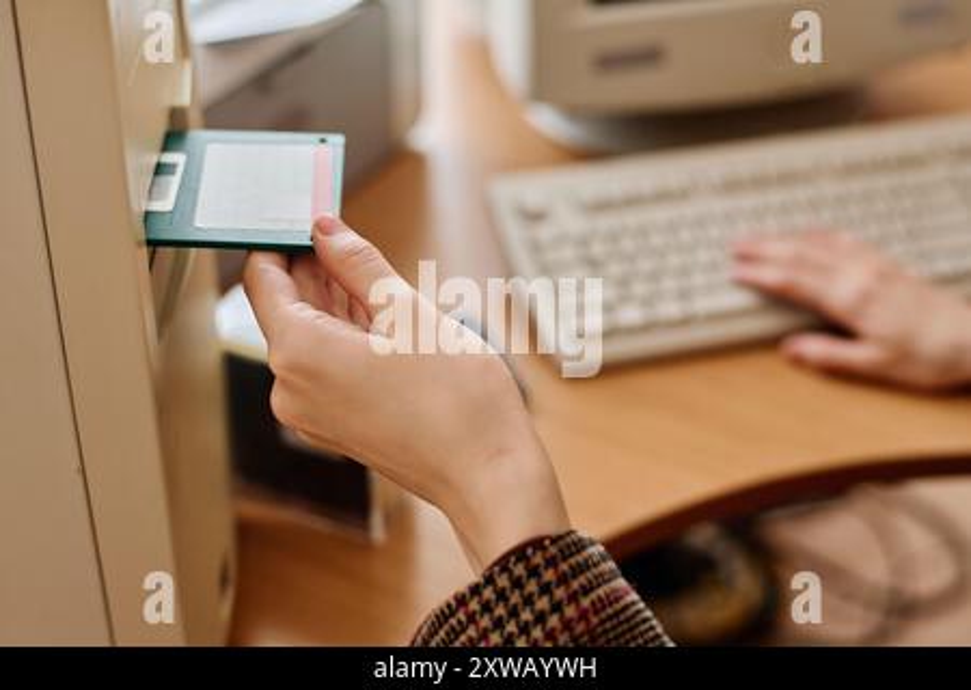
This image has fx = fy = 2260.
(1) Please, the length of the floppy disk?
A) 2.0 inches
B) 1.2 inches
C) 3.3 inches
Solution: C
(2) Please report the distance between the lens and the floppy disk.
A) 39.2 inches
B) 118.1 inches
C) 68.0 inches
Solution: A
